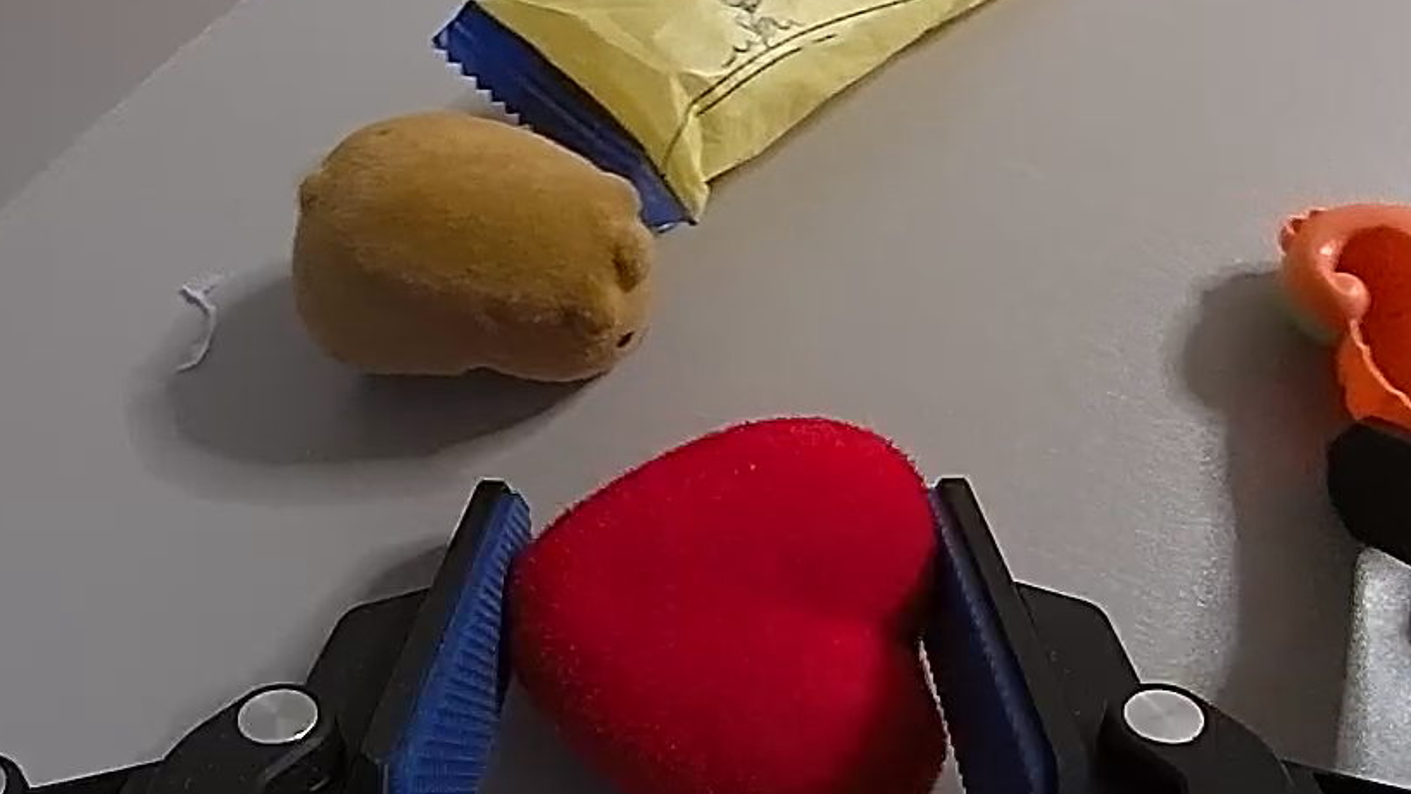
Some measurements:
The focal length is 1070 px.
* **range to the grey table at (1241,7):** 20 centimeters
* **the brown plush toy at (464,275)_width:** 3 centimeters
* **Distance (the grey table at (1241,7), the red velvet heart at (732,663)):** 17 centimeters
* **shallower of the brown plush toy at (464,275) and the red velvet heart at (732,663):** the red velvet heart
